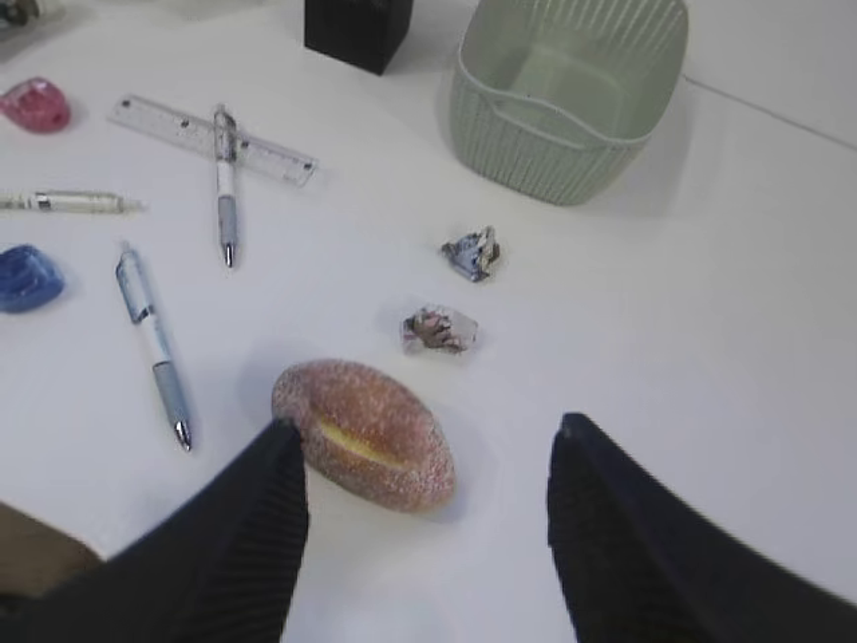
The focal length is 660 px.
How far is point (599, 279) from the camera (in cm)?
48.7
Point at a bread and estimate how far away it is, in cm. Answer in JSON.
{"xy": [372, 438], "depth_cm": 33.5}
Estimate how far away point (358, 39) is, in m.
0.537
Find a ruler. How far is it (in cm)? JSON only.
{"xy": [182, 130], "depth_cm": 48.8}
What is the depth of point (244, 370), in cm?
40.3
